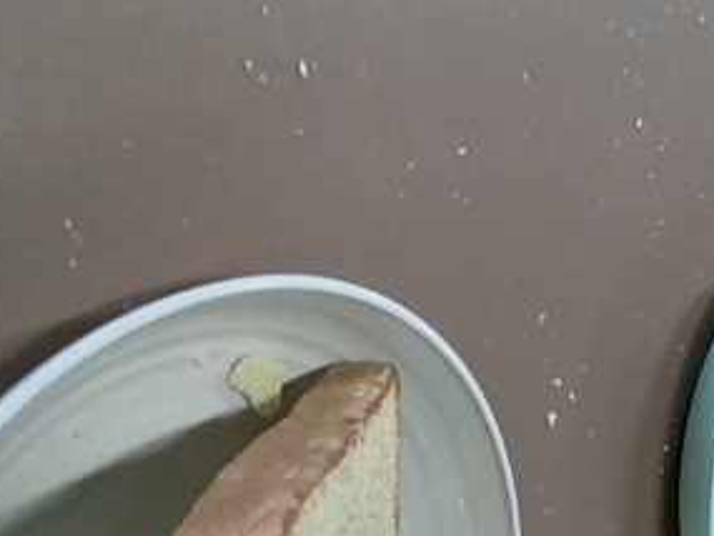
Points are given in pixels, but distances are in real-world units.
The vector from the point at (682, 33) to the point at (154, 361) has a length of 28.1 cm.
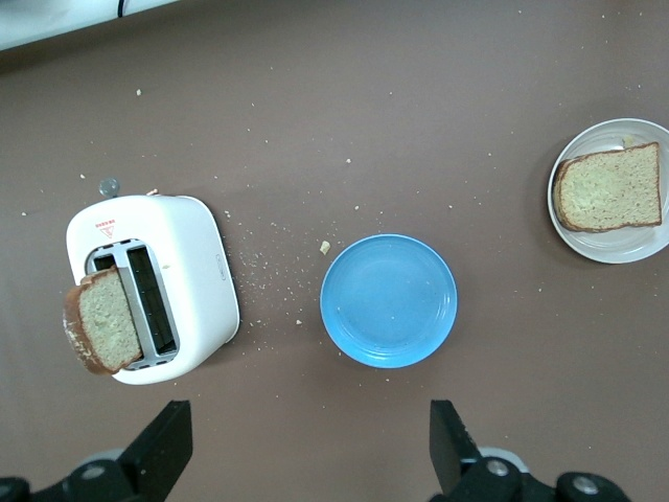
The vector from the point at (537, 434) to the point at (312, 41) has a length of 67.7 cm.
